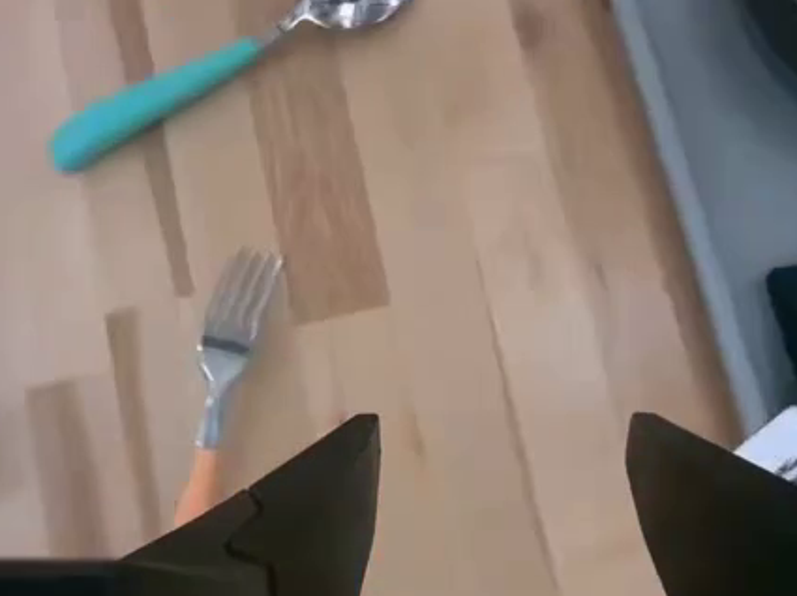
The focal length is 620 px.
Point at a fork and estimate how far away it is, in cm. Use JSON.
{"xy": [250, 274], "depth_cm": 28.5}
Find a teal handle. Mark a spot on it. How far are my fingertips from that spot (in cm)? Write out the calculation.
Where the fingertips would meet: pixel (506, 436), depth ≈ 10.9 cm
Teal handle: pixel (134, 109), depth ≈ 28.3 cm
Forward = object depth - fingertip depth = 28.3 - 10.9 = 17.4 cm
Right of the fingertips ≈ -15.6 cm
Down from the fingertips ≈ -12.2 cm
Straight-line distance = √(forward² + right² + down²) = √(17.4² + (-15.6)² + (-12.2)²) = 26.4 cm
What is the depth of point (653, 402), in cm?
27.4
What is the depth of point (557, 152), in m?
0.29
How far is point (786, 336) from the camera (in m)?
0.26
